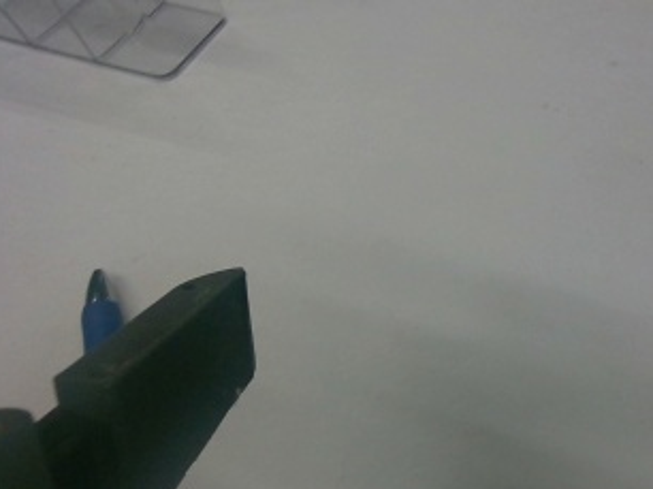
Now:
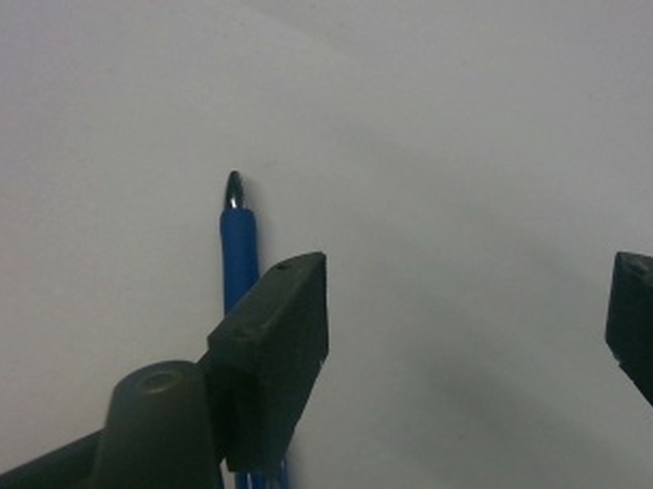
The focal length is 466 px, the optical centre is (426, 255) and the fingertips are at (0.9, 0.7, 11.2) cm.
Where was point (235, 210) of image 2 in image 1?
[97, 303]
